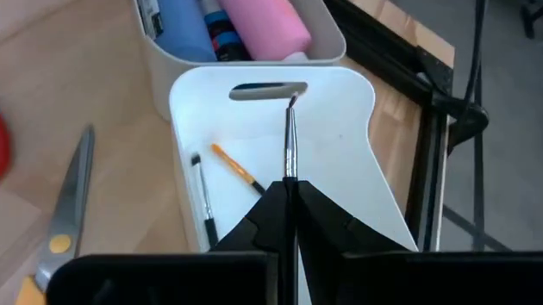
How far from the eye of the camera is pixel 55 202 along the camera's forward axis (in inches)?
6.70

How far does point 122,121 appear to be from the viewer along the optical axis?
0.207m

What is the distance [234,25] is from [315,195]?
192 mm

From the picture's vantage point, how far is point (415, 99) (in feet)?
1.139

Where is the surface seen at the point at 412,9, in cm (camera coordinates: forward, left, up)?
(245.0, -123.6, 125.2)

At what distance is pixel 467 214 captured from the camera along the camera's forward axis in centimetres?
151.0

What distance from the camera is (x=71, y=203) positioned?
17.1cm

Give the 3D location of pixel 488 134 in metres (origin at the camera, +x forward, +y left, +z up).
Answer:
(1.922, -1.486, 0.121)

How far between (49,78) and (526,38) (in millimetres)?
4224

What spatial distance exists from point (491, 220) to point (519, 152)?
2.487 feet

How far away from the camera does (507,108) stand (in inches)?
86.08

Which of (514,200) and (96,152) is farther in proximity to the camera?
(514,200)

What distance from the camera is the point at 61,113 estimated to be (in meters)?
0.194

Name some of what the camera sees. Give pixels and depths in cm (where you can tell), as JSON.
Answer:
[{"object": "pink bottle", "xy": [262, 28], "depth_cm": 21.5}, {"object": "white bin", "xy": [340, 160], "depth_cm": 22.4}, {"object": "darker bottle", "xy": [221, 35], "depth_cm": 23.1}, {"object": "blue-and-white tube", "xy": [181, 28], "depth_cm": 19.9}, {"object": "grey bin", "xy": [168, 74], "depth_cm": 16.3}, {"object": "thin paintbrush", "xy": [290, 138]}]

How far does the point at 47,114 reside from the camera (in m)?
0.190

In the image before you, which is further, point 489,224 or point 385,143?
point 489,224

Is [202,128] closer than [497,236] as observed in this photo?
Yes

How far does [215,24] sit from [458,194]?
174.1 centimetres
